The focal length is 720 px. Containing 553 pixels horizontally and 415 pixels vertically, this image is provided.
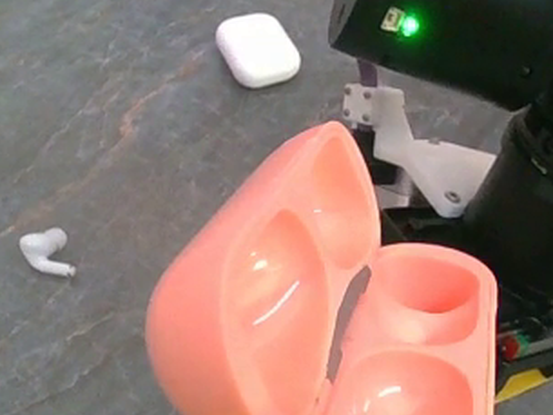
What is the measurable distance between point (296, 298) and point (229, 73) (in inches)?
15.93

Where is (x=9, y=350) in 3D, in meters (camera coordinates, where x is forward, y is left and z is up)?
(0.352, 0.126, -0.069)

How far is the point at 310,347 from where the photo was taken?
81 mm

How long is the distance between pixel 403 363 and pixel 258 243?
0.074 feet

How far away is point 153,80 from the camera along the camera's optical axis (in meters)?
0.474

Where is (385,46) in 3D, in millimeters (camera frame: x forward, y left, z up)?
(192, -29, 43)

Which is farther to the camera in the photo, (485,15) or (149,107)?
(149,107)

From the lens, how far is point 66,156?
433mm

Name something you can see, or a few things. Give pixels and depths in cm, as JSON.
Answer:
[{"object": "glossy pink charging case", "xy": [390, 386], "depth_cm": 8.2}]

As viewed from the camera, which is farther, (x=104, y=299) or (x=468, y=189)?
(x=104, y=299)

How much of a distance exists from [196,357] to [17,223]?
14.10 inches

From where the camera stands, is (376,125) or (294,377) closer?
(294,377)

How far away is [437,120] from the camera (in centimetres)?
44.2

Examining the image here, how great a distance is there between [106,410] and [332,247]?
26.0 cm

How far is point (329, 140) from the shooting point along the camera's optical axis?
10.3cm

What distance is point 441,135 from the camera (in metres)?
0.433

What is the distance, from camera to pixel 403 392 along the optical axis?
0.082 meters

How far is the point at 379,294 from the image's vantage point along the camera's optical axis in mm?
101
